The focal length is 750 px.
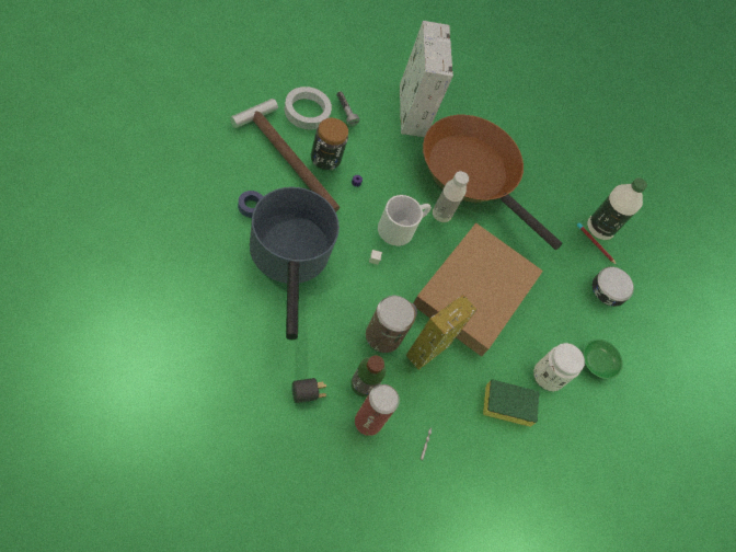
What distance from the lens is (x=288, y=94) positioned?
1695 millimetres

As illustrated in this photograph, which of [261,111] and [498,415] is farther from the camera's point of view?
[261,111]

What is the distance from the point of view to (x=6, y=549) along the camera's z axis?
1164 mm

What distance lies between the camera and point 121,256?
1442 mm

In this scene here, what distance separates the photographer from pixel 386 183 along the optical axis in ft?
5.461

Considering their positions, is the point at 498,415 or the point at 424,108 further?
the point at 424,108

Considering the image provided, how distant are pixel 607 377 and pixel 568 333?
11.9 cm

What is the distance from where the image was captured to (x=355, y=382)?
1.386 metres

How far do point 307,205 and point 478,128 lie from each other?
0.497 m

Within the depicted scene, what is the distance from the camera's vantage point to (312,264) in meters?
1.442

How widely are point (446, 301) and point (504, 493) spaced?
38.2 cm

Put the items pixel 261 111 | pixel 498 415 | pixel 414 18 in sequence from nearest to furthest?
pixel 498 415 → pixel 261 111 → pixel 414 18

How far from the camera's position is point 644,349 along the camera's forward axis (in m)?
1.600

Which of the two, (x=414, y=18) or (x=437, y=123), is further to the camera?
(x=414, y=18)

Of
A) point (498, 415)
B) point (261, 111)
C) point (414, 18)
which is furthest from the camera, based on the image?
point (414, 18)

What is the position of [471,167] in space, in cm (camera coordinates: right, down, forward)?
(24.0, -25.3, 173.6)

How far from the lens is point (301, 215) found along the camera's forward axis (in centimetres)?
156.5

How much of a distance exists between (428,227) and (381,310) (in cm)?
32.1

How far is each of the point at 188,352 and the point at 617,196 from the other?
95.6 cm

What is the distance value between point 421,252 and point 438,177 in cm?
20.6

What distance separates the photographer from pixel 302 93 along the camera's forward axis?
5.621 ft

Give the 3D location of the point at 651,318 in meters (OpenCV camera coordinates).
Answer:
(0.623, 0.093, 1.644)

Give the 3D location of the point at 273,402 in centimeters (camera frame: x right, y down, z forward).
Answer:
(-17.3, 23.1, 136.8)
